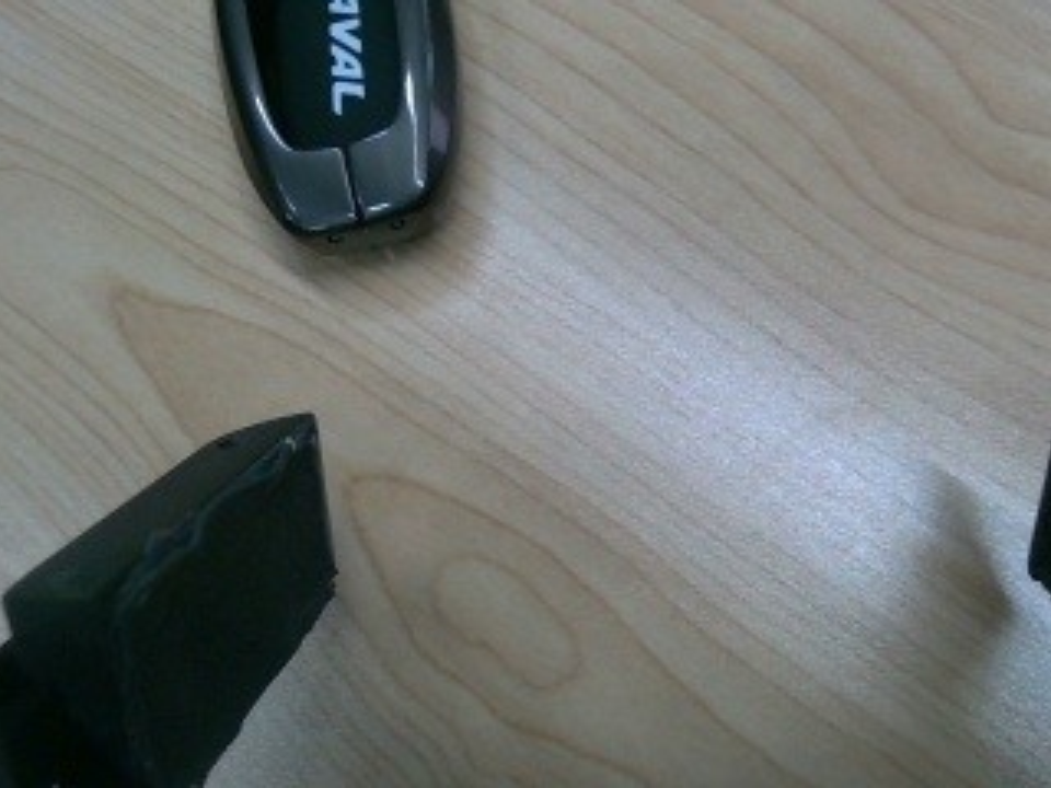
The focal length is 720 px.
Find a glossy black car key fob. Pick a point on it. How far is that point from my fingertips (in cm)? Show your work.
Where the fingertips would meet: pixel (672, 435), depth ≈ 11.2 cm
Glossy black car key fob: pixel (339, 67), depth ≈ 12.6 cm
Forward = object depth - fingertip depth = 12.6 - 11.2 = 1.4 cm
Right of the fingertips ≈ -5.8 cm
Down from the fingertips ≈ -6.5 cm
Total distance = √(forward² + right² + down²) = √(1.4² + (-5.8)² + (-6.5)²) = 8.8 cm
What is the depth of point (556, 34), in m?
0.14
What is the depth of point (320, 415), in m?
0.12
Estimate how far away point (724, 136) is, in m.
0.13
